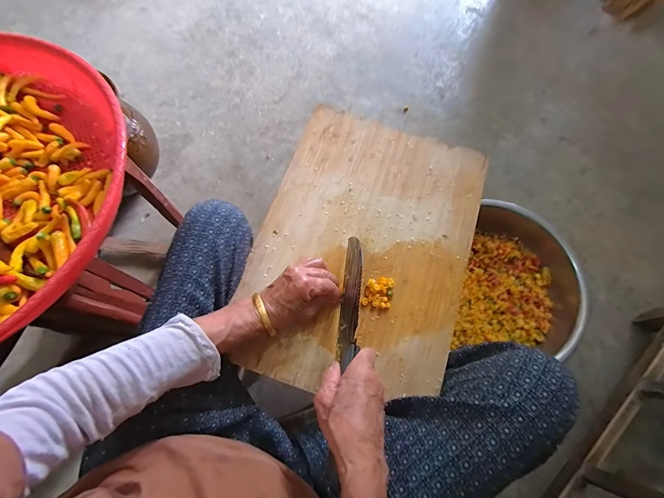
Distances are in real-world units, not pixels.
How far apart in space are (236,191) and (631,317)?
3.367 feet

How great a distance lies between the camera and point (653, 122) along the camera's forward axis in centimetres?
104.1

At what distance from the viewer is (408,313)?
0.486m

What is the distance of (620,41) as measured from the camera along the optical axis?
1.145 meters

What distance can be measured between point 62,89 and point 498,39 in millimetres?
1193

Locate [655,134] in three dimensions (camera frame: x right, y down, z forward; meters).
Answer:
(0.972, -0.343, 1.018)

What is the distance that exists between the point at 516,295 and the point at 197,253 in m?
0.681

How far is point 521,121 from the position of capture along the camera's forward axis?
998mm

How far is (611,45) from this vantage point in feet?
3.718

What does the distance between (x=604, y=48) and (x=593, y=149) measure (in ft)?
1.458

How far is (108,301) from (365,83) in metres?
0.883

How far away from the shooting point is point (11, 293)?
0.377m

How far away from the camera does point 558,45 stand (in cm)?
111.7

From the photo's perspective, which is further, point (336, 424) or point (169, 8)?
point (169, 8)

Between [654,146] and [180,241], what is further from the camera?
[654,146]

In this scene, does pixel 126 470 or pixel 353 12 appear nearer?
pixel 126 470

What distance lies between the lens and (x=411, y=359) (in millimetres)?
466

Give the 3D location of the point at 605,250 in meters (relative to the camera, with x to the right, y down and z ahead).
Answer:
(0.700, 0.005, 0.868)

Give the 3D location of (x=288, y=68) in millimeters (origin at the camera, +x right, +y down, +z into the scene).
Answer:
(-132, -546, 1028)

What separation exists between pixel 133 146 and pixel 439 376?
0.775 meters

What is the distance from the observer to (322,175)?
55.8 centimetres

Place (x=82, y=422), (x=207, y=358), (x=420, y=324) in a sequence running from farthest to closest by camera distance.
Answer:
(x=420, y=324), (x=207, y=358), (x=82, y=422)

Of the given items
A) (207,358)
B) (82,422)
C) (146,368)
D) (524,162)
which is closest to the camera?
(82,422)
